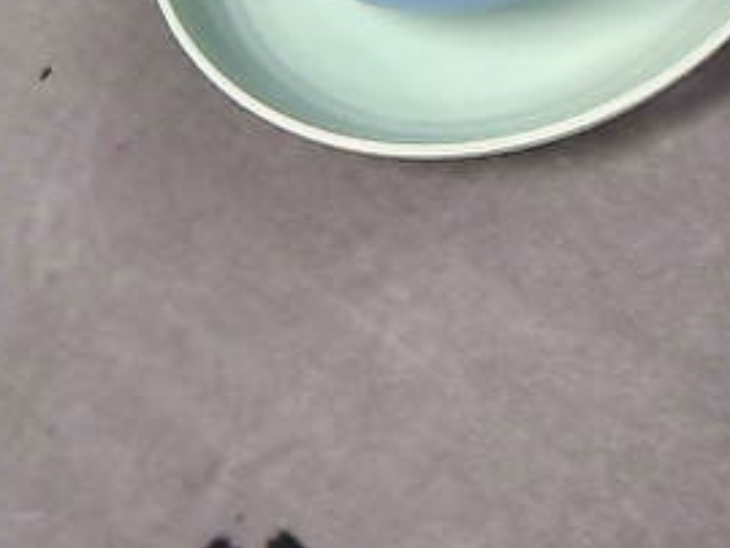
point column 386, row 481 camera distance: 32.5 centimeters
camera depth of point column 633, row 381: 32.1 centimeters
true distance point column 234, row 90 to point column 386, row 481: 12.0 centimeters
distance from camera to point column 682, row 280: 32.8 centimeters
viewer distance to point column 234, row 90: 35.3 centimeters
